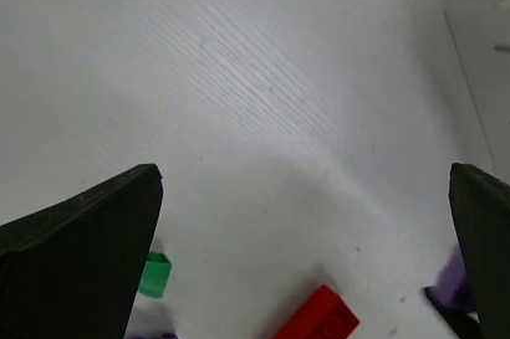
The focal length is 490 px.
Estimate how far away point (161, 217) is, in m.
0.262
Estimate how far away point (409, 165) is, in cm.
35.8
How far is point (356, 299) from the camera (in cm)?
35.1
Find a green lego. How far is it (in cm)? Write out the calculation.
Pixel: (158, 263)
Opposite edges: (149, 295), (161, 253)
Size in the image = √((161 - 149)² + (295 - 253)²) = 44 px
Real size ≈ 2.1 cm
Distance = focal length · real size / size in the image = 490 · 2.1 / 44 = 23.4 cm
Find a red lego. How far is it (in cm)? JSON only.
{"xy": [324, 322], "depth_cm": 31.0}
